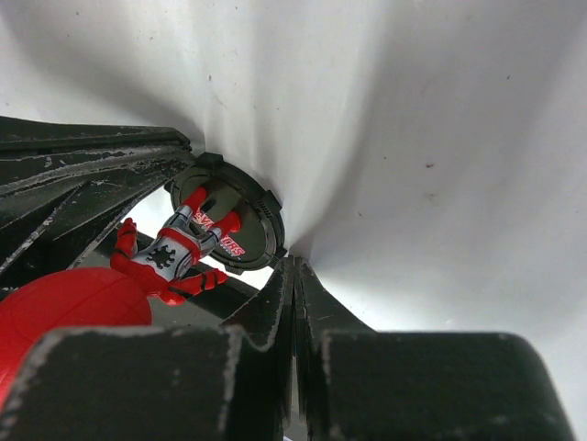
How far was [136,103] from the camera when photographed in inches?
5.53

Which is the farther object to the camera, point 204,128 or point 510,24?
point 204,128

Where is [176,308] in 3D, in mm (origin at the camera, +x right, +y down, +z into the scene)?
(-80, 56, 236)

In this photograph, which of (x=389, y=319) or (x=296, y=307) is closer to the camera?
(x=296, y=307)

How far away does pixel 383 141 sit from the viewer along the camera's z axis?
10.2 cm

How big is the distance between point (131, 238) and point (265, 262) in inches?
2.12

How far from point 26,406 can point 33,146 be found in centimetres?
10.1

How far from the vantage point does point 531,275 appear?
0.10m

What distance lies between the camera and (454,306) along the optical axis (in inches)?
4.97

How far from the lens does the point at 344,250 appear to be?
0.444 feet

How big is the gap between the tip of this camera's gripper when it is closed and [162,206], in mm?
74

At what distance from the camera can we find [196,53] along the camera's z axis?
0.373 ft

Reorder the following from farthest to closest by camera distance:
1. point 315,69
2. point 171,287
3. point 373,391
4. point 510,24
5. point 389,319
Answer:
point 389,319 → point 171,287 → point 315,69 → point 510,24 → point 373,391

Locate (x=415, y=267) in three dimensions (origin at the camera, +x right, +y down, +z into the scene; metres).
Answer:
(0.041, 0.015, 0.124)

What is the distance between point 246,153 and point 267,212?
0.075 feet

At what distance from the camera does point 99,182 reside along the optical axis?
0.395 feet

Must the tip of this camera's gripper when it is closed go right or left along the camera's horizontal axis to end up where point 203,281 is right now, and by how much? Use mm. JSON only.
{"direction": "left", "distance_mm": 33}

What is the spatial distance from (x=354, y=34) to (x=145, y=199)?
0.436ft

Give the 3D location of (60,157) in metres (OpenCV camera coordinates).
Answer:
(-0.071, -0.020, 0.107)

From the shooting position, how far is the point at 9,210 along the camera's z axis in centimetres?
11.0

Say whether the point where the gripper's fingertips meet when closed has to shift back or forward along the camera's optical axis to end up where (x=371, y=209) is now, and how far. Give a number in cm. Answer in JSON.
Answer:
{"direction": "back", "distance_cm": 3.2}

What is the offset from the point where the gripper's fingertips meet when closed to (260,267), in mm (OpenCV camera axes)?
(-15, 3, 8)

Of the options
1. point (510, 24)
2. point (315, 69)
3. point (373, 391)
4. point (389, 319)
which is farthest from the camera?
point (389, 319)

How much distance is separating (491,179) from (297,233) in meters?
0.07

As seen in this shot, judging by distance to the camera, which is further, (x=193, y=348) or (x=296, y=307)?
(x=296, y=307)

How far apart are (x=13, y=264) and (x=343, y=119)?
125mm

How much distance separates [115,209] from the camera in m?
0.14
